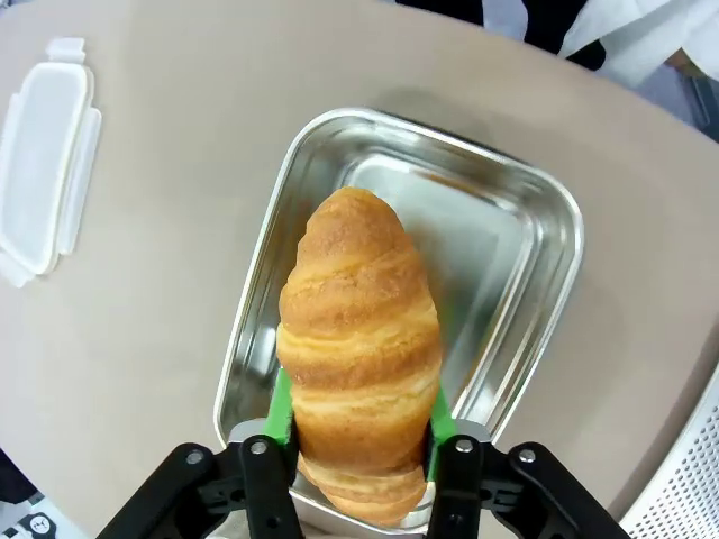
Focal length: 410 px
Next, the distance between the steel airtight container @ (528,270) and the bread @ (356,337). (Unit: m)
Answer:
0.123 meters.
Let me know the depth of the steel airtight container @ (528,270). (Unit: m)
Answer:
0.194 meters.
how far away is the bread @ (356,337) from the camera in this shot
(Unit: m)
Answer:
0.108 meters.
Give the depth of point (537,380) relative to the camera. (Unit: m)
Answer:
0.205 meters.
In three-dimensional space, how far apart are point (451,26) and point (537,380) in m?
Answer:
0.200 meters.
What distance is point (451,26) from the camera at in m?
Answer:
0.189 meters.
